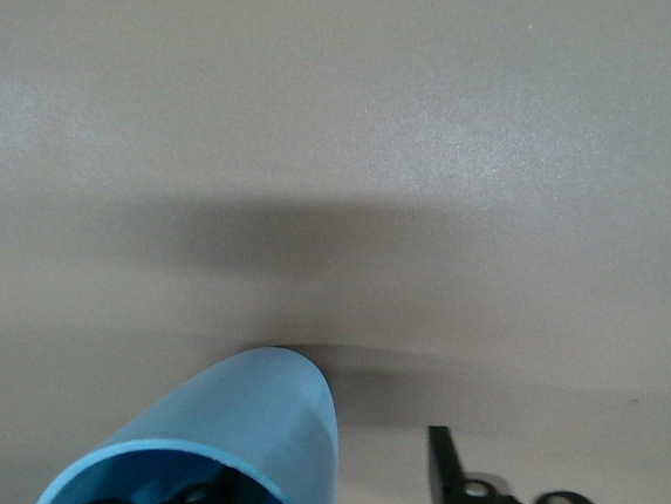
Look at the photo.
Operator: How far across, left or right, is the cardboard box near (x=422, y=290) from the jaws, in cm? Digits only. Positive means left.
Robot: No cardboard box in this image.
